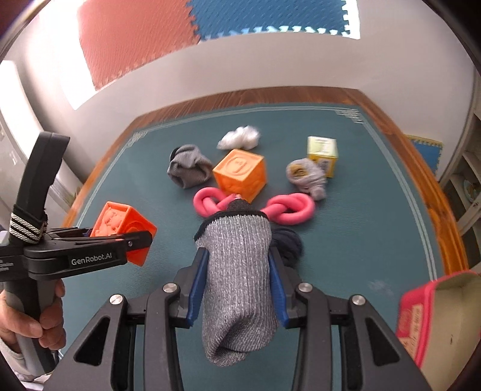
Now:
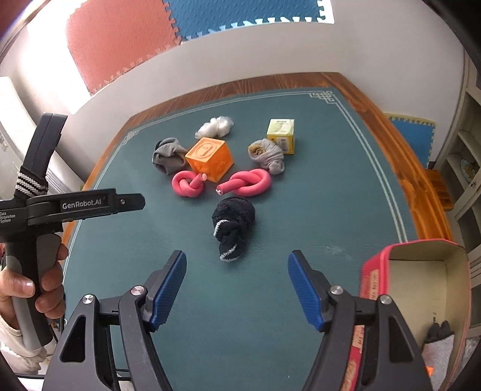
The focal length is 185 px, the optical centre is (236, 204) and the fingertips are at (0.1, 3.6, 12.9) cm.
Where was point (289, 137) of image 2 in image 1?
[332, 159]
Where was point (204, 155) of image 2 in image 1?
[238, 171]
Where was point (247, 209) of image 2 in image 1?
[298, 244]
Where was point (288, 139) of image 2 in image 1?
[331, 162]
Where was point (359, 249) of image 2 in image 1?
[399, 282]
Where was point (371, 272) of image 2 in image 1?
[413, 306]
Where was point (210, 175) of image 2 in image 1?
[243, 195]
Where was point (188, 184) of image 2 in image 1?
[215, 204]
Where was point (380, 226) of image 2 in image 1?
[414, 258]
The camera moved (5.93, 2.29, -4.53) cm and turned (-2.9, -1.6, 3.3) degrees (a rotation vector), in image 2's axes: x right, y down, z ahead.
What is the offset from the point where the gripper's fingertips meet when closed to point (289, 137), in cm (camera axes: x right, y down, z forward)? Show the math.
In image 1: (332, 159)
Lens distortion: too large to triangulate
Depth ~ 28.2 cm
Right of the camera ~ 8.7 cm
Down from the camera ~ -11.2 cm
Offset = (right, down, depth) - fingertips = (8.7, -11.2, 28.2) - (0.1, 3.6, 12.9) = (8.6, -14.8, 15.3) cm
Would the fingertips close on that exact spot? no
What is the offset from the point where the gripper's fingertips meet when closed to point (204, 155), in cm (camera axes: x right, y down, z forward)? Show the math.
In image 1: (238, 171)
Lens distortion: small
With the camera's turn undone = (238, 171) rotated by (2.9, 1.6, -3.3) degrees = (241, 161)
Disparity in x = 241 - 204 = 37 px
Pixels from centre = 241 - 236 = 5 px
Depth = (focal length * move right - pixels from centre * move ahead) / disparity = (185 * 5.93 - 5 * (-4.53)) / 37 = (1097.05 - (-22.65)) / 37 = 1119.7 / 37 = 30.3 cm
Right of the camera ~ -5.4 cm
Down from the camera ~ -8.5 cm
Offset = (right, down, depth) - fingertips = (-5.4, -8.5, 30.3) - (0.1, 3.6, 12.9) = (-5.5, -12.1, 17.4) cm
Would the fingertips close on that exact spot? no
